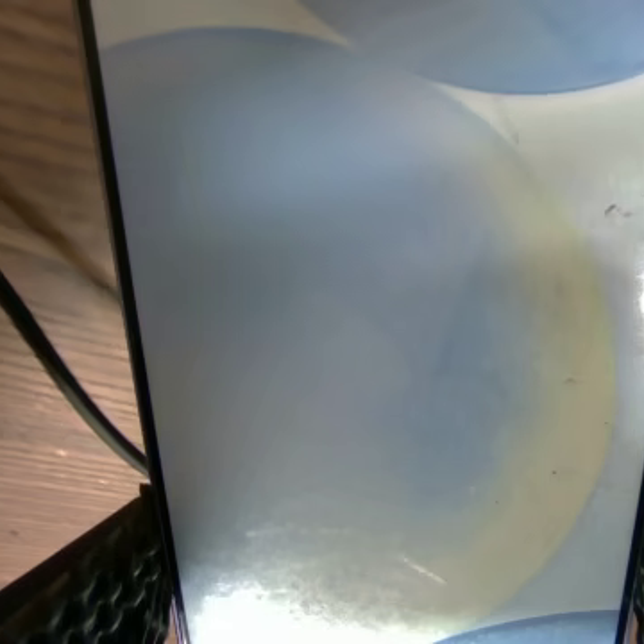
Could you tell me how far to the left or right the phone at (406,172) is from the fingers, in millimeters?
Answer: right 1mm
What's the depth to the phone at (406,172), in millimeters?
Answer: 71mm
